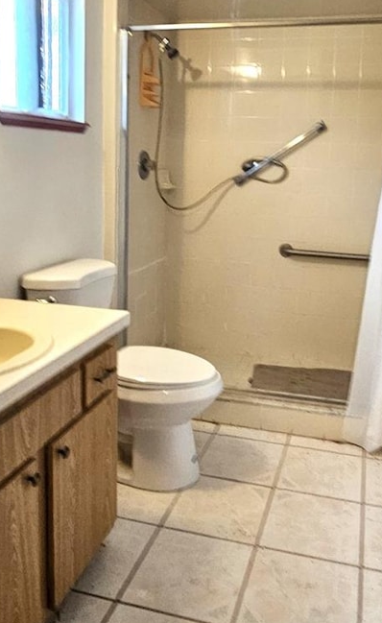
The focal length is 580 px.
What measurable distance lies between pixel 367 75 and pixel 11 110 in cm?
187

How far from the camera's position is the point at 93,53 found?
2278 mm

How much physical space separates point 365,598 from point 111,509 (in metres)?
0.77

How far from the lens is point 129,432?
2307 mm

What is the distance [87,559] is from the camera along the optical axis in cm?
166

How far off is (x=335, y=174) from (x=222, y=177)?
0.63 m

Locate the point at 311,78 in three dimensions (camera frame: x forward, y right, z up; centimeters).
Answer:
(293, 64, 124)

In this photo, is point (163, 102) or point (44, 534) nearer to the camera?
point (44, 534)

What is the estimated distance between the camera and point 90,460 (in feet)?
5.28

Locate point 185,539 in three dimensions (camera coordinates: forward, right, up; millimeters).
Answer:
(1956, -12, -728)

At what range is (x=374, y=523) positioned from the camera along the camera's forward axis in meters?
2.04

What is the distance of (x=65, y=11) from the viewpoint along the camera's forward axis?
2.17 m

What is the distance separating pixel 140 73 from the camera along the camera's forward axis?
269 cm

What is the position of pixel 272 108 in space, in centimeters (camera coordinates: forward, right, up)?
(303, 44, 110)

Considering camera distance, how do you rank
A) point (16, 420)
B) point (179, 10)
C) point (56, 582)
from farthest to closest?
point (179, 10) > point (56, 582) > point (16, 420)

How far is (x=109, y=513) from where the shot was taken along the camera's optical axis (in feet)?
5.82

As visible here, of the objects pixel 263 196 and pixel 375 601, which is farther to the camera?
pixel 263 196

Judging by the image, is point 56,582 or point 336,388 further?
point 336,388

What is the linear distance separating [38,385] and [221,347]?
219cm

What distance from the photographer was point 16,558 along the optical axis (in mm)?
1324

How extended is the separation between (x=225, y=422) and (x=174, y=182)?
1.37 m

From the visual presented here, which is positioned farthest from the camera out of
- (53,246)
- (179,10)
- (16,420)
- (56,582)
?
(179,10)

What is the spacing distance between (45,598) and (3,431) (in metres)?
0.52
